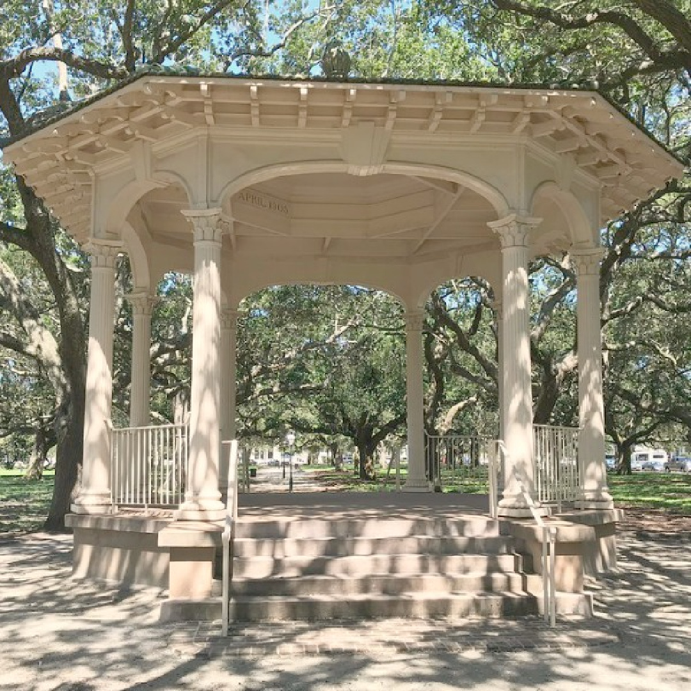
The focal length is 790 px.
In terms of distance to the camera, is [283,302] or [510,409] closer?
[510,409]

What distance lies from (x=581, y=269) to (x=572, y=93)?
2.95 m

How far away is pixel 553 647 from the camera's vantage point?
6582 millimetres

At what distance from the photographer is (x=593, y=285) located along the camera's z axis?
35.2ft

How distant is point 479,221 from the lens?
1359cm

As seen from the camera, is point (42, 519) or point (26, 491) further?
point (26, 491)

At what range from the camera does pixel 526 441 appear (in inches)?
353

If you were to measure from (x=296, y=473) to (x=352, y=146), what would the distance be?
51.0 m

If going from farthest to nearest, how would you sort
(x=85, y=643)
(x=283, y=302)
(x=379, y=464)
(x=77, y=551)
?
(x=379, y=464) > (x=283, y=302) > (x=77, y=551) > (x=85, y=643)

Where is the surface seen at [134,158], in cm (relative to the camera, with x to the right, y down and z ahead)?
(-255, -225, 957)

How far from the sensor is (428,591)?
25.8 feet

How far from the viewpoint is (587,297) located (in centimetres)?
1070

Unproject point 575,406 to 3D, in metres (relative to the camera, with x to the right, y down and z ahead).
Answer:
(10.87, 2.89, 37.47)

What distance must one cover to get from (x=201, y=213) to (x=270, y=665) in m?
4.96

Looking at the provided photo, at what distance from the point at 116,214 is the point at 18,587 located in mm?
4738

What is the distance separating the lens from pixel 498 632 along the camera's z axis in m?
7.02

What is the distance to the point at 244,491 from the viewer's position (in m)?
14.9

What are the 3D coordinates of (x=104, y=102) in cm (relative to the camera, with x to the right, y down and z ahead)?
(-260, -262, 855)

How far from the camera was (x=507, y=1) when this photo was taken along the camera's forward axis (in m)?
10.9

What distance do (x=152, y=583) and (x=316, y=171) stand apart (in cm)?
513

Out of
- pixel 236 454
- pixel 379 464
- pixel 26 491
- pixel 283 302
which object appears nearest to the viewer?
pixel 236 454

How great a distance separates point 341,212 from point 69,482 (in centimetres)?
716
